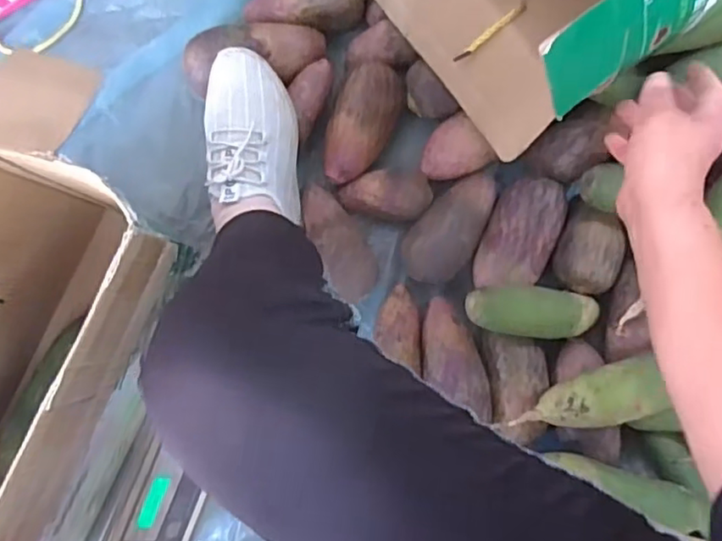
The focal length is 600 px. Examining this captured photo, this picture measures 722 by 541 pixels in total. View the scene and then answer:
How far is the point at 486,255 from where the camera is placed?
2.217ft

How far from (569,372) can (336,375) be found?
0.451m

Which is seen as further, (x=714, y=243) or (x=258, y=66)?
(x=258, y=66)

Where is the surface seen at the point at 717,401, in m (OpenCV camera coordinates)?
(0.193, 0.071, 0.336)

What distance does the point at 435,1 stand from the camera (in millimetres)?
630

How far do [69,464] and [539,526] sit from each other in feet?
1.046

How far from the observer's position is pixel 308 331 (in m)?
0.301

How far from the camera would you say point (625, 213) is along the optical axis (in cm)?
42.8

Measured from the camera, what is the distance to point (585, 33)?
428 mm

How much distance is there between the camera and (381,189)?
67.8 cm

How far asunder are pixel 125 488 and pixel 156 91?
469 millimetres

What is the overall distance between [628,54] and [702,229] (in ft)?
0.556

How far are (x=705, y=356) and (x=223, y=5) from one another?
663 millimetres

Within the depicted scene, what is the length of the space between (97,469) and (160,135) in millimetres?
406

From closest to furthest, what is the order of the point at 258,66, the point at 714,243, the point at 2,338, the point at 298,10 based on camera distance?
the point at 714,243, the point at 2,338, the point at 258,66, the point at 298,10

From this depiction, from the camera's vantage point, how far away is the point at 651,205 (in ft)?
1.308

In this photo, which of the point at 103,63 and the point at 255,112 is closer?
the point at 255,112

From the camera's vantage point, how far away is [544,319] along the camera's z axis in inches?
25.21

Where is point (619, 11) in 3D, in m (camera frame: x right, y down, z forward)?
(0.188, -0.190, 0.437)

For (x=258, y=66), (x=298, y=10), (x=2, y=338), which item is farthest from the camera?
(x=298, y=10)

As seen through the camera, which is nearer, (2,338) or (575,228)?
(2,338)

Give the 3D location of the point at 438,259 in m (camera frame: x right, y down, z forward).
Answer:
(0.084, -0.013, 0.665)

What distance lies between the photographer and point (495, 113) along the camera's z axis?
0.606 meters
